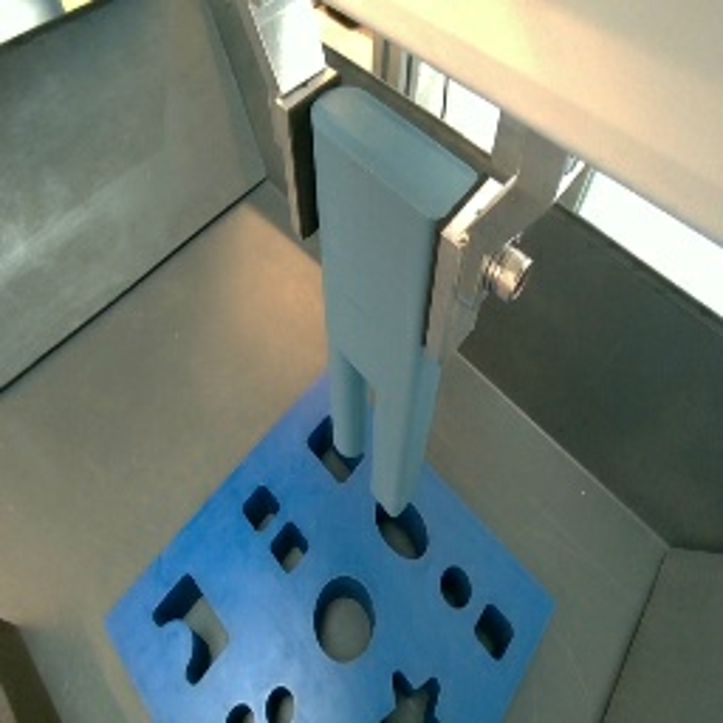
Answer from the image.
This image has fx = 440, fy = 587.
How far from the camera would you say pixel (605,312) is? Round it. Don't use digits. thirty-four centimetres
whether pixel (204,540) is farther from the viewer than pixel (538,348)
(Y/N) N
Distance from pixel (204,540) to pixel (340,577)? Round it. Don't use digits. eleven centimetres
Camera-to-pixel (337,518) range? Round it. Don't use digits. thirty-five centimetres
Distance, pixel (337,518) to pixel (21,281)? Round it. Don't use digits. thirty-eight centimetres
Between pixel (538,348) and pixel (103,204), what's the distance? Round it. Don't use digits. forty-seven centimetres
